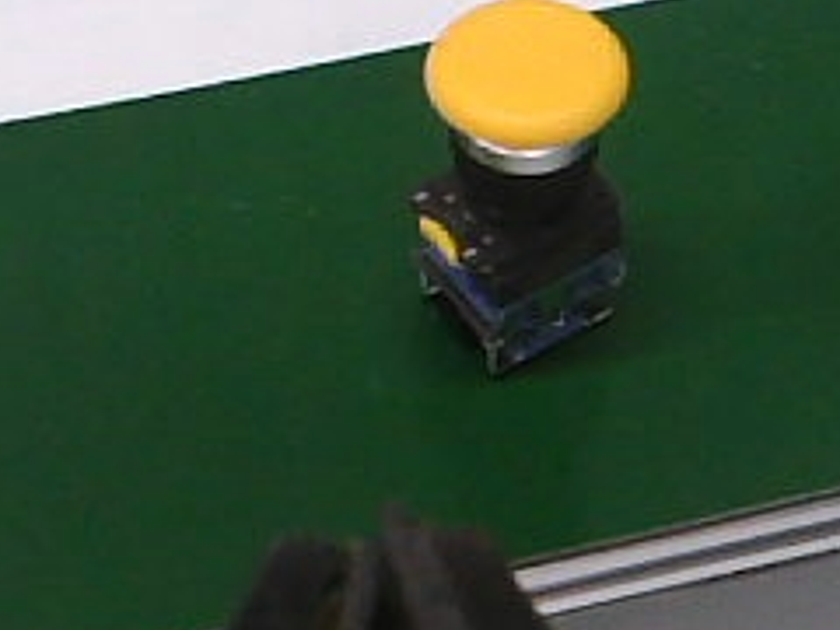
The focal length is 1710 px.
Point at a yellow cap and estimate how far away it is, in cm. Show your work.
Position in the image: (530, 71)
Endpoints: (425, 73), (628, 73)
Apparent span = 628 - 425 = 203 px
Real span: about 3.7 cm
Depth = focal length * real span / apparent span = 1710 * 3.7 / 203 = 31.2 cm
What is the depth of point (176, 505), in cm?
34.9
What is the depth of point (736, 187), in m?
0.398
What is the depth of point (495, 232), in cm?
34.1
